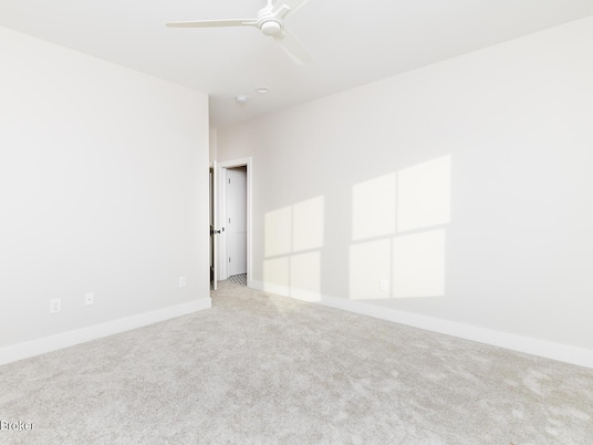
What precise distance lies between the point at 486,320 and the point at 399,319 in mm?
808

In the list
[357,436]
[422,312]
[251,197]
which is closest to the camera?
[357,436]

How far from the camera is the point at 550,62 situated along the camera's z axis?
8.94 ft

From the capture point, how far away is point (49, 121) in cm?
260

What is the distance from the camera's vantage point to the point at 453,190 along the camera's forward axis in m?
3.18

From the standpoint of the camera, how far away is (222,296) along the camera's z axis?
4.49 metres

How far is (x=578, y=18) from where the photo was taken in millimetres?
2589

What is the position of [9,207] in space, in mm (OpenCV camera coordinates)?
(-2337, -122, 2398)

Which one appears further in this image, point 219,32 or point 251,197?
point 251,197

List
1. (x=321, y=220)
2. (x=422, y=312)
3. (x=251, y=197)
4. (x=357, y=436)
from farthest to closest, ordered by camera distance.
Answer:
1. (x=251, y=197)
2. (x=321, y=220)
3. (x=422, y=312)
4. (x=357, y=436)

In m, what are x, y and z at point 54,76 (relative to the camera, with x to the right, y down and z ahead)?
(-2.14, -1.28, 2.63)

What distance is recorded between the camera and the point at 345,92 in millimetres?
3885

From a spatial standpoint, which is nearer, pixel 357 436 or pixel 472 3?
pixel 357 436

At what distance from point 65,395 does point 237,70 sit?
122 inches

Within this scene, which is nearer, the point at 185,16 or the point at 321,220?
the point at 185,16

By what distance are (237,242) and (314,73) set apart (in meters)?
3.50

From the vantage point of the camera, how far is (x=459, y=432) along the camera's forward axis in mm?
1804

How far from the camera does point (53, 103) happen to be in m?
2.63

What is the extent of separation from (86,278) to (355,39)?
128 inches

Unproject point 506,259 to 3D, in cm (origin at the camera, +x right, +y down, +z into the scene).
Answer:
(185, 33, 294)

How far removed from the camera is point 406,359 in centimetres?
267

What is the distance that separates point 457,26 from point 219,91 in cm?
250

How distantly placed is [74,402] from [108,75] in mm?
2853
